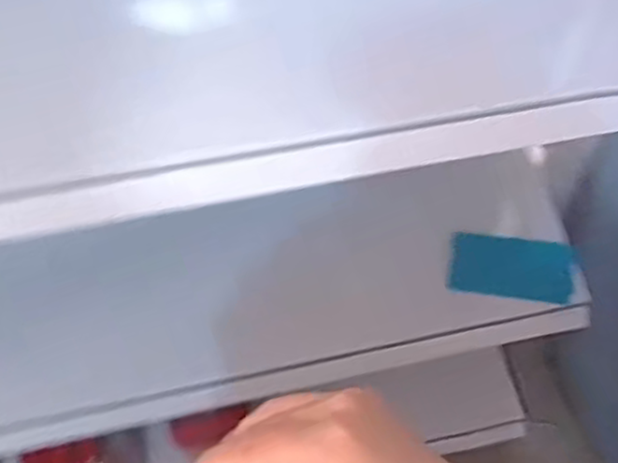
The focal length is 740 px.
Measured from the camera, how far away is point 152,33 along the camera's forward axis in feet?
3.31

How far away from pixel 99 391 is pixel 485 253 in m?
0.56

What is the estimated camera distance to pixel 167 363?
1.02 meters

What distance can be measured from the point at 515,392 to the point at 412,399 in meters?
0.20

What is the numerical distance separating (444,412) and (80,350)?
2.332 feet

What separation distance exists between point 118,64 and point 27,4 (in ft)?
0.41

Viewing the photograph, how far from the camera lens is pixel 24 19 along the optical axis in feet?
3.23

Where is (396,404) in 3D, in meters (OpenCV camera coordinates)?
(0.175, 0.341, 1.408)

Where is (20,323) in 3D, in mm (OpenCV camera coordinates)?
(-374, 125, 1007)

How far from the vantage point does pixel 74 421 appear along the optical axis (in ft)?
3.34

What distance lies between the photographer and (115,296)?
3.334 feet

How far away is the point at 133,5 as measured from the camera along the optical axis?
994mm

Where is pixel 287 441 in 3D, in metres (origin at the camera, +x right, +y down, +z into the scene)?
(-0.009, 0.096, 0.331)

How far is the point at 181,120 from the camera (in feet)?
3.44

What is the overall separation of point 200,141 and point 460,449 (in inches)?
30.60

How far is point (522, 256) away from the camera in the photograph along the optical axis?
99.9 cm

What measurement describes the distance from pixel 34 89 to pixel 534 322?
746 millimetres

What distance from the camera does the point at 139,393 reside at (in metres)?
1.02
